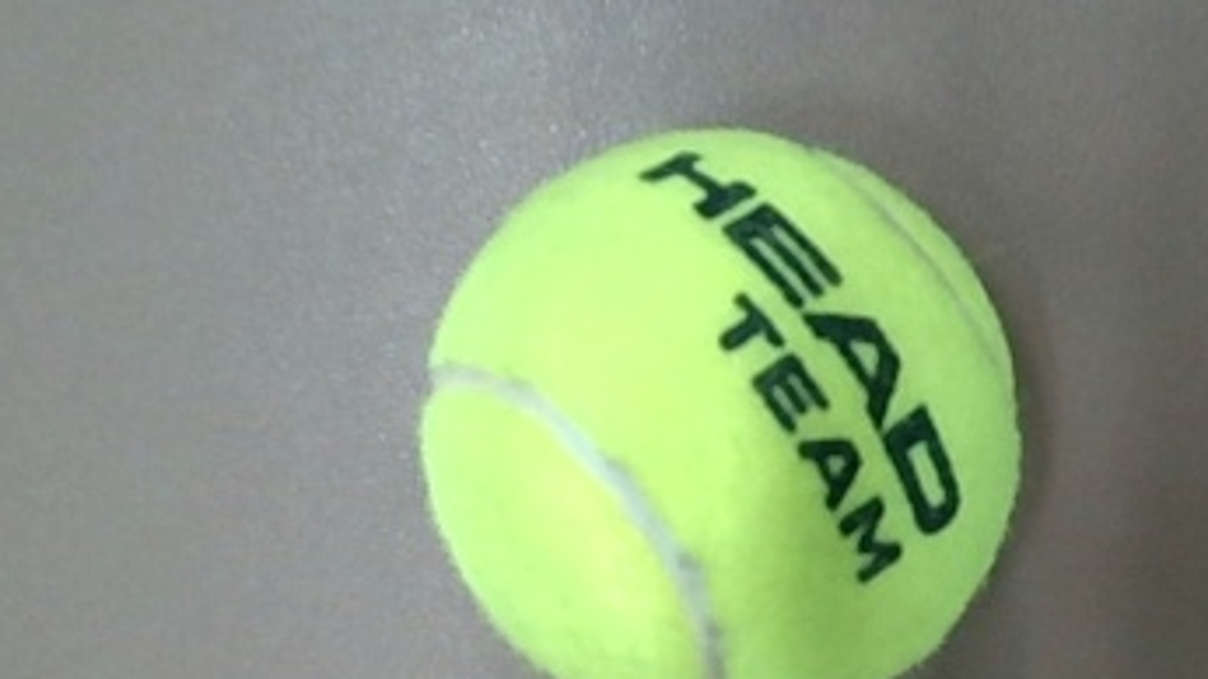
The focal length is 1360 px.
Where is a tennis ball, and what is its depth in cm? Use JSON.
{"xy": [723, 449], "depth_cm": 11.1}
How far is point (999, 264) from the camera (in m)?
0.170
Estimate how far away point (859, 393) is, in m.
0.117
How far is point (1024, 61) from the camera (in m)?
0.166
